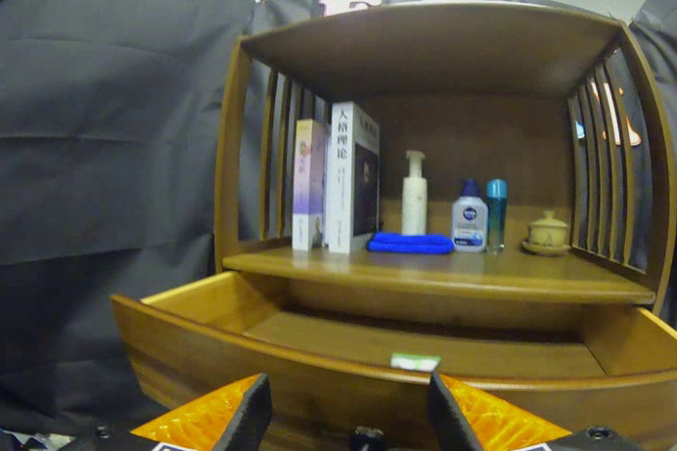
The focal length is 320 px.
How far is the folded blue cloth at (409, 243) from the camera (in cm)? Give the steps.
True size ≈ 13.5 cm
Opposite edges: (368, 242), (453, 245)
Size in the image = sqrt((453 - 368)^2 + (245 - 242)^2) = 85 px
Depth = focal length * true size / size in the image = 320 * 13.5 / 85 = 50.8 cm
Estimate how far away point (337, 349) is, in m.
0.380
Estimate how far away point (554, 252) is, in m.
0.473
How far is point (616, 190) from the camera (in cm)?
33.5
